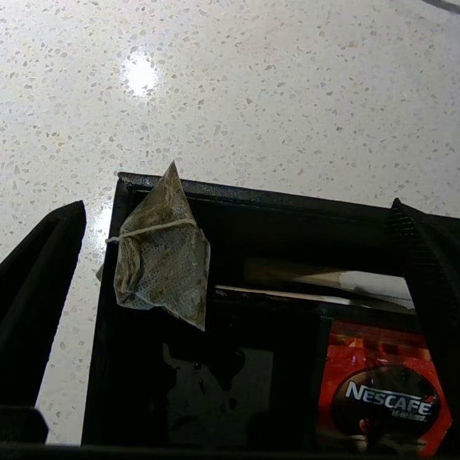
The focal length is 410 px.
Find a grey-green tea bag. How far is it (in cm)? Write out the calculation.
Position in the image: (161, 258)
Opposite edges: (154, 306), (164, 172)
Apparent size = √((164 − 154)² + (306 − 172)²) = 134 px
True size ≈ 4.5 cm
Distance from the camera = focal length × true size / apparent size = 410 × 4.5 / 134 = 13.8 cm
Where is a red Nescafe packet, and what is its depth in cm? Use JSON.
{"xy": [382, 397], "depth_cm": 17.5}
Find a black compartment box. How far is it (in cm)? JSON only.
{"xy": [280, 205], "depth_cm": 15.3}
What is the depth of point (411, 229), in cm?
10.8
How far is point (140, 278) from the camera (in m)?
0.134
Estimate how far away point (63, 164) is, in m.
0.246
